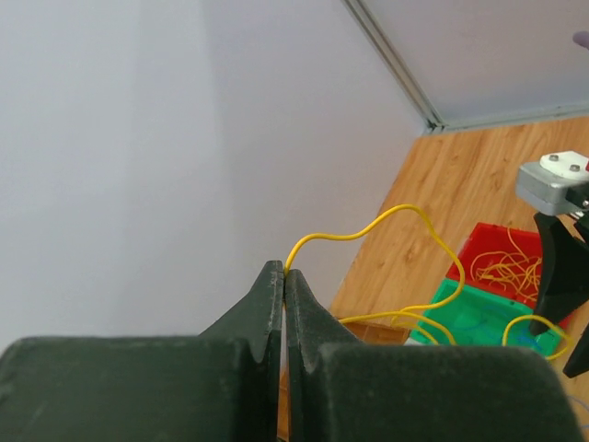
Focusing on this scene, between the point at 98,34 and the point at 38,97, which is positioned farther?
the point at 98,34

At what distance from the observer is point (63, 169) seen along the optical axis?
0.61 metres

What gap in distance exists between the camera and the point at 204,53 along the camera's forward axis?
0.73 meters

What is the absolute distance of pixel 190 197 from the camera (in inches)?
28.84

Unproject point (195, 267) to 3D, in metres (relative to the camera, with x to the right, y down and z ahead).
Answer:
(-0.187, 0.088, 0.745)

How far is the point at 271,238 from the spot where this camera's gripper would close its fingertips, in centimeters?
69.5

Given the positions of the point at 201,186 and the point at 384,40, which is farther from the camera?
the point at 384,40

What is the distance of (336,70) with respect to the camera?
0.92 meters

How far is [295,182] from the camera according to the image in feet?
2.86

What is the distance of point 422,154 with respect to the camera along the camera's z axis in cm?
104.6

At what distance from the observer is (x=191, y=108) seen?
0.72m

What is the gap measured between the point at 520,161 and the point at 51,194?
2.875ft

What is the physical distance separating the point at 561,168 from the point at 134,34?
0.66 meters

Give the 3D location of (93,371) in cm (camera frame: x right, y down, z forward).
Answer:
(-1.7, 1.2, 3.2)

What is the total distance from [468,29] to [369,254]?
53.7 cm

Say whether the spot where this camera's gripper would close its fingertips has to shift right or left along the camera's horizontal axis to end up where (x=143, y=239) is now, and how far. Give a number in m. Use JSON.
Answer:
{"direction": "left", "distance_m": 0.260}

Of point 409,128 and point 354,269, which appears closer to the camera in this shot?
point 354,269

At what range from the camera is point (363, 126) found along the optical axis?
98.4 cm

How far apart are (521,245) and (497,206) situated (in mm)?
165

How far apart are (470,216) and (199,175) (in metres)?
0.56

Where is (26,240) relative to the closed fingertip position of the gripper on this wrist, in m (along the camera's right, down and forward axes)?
(-0.399, 0.010, 0.433)

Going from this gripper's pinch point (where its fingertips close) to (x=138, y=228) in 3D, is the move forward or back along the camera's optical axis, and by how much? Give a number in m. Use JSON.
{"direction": "forward", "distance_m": 0.530}

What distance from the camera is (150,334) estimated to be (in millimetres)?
700

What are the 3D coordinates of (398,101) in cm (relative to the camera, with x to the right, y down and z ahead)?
(27.1, -31.3, 105.2)

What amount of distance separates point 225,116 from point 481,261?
0.54 meters

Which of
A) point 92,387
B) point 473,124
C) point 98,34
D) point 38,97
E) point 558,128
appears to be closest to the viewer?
point 92,387

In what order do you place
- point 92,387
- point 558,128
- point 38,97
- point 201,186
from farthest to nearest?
1. point 558,128
2. point 201,186
3. point 38,97
4. point 92,387
